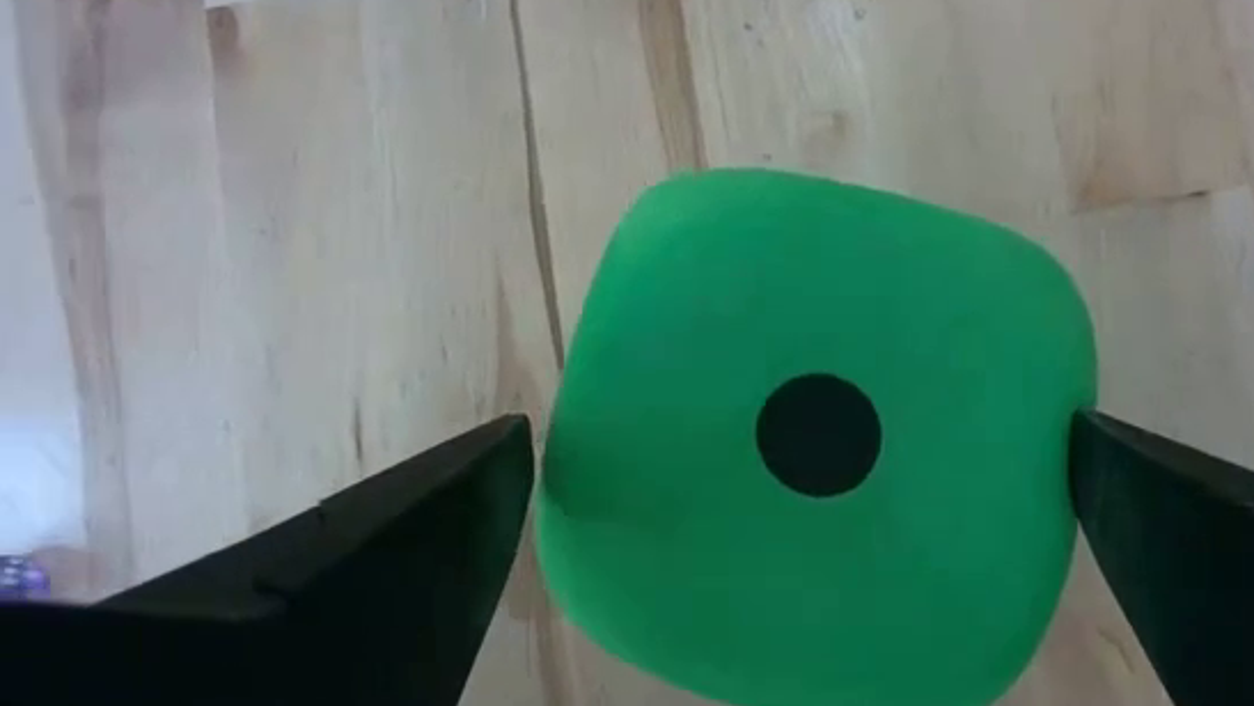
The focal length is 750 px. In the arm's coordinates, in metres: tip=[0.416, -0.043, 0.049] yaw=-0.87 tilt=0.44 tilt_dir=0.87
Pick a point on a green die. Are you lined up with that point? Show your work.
Green die: at (808, 523)
Spot straight below the gripper: (804, 440)
Offset right in the image ≈ 0.000 m
Offset up in the image ≈ -0.011 m
Image right, in the arm's axes = (cos(yaw), sin(yaw)) = (cos(-0.87), sin(-0.87)) = (0.645, -0.764)
Image up, in the arm's axes = (-sin(yaw), cos(yaw)) = (0.764, 0.645)
Move = offset right · image right + offset up · image up = 0.000 · (0.645, -0.764) + (-0.011) · (0.764, 0.645) = (-0.008, -0.007) m
Target = tip + move = (0.416, -0.043) + (-0.008, -0.007) = (0.408, -0.050) m
Distance to move = √((-0.008)² + (-0.007)²) = 0.011 m
Lined up (within 0.02 m)? 0.011 < 0.02, so yes
